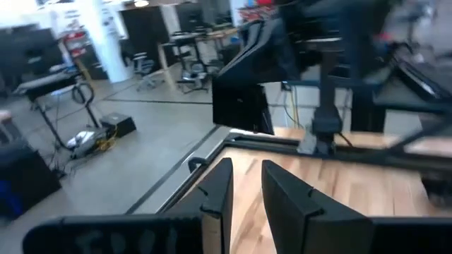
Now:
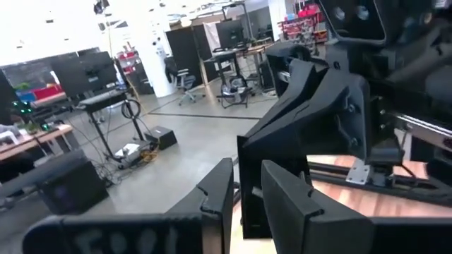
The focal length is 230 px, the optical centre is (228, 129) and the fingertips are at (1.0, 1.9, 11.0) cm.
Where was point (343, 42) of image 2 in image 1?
[289, 5]
